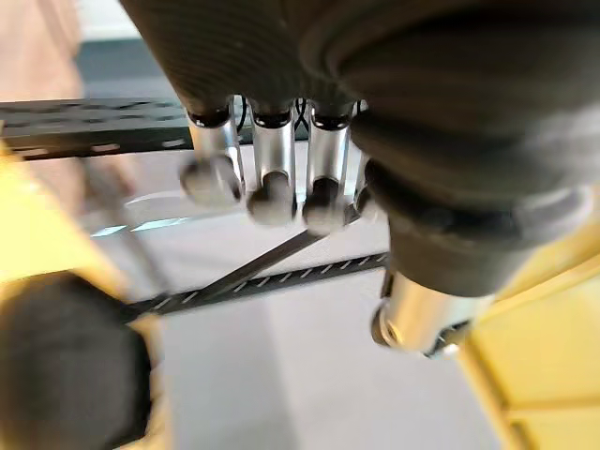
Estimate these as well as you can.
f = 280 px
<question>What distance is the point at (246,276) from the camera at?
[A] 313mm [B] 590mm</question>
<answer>B</answer>
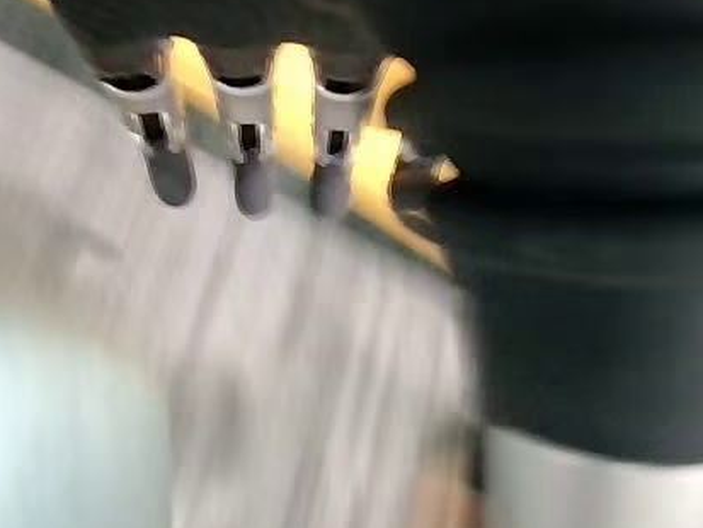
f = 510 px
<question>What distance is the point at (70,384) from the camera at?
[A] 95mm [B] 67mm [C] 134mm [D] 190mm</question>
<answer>C</answer>
